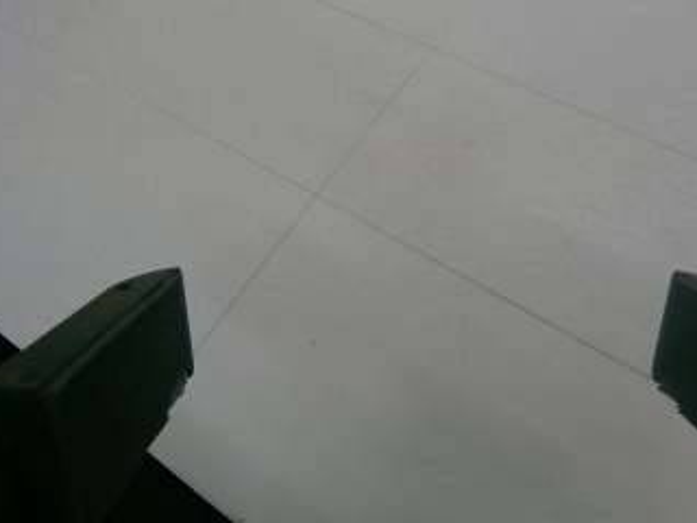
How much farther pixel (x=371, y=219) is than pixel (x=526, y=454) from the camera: 38 mm.
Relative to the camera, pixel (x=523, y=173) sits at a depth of 189 mm.
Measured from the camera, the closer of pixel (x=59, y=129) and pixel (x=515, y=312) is pixel (x=515, y=312).
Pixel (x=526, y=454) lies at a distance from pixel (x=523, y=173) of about 107 mm.
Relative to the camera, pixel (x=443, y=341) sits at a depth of 167 mm.
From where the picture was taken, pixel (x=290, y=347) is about 172 mm away.
